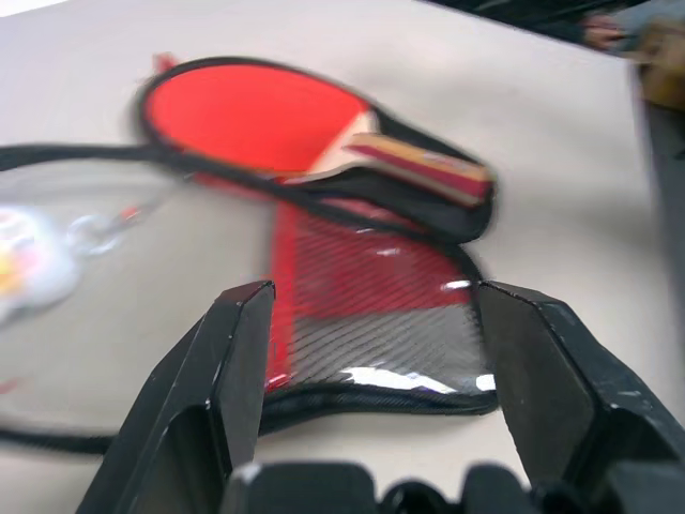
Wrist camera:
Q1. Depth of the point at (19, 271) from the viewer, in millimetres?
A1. 200mm.

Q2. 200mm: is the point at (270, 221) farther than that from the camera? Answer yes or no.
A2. Yes.

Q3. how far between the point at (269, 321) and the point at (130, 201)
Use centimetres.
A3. 18.8cm.

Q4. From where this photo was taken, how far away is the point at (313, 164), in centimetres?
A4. 28.7cm.

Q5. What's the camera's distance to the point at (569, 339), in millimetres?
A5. 70mm.

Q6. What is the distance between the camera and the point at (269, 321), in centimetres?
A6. 10.2cm.

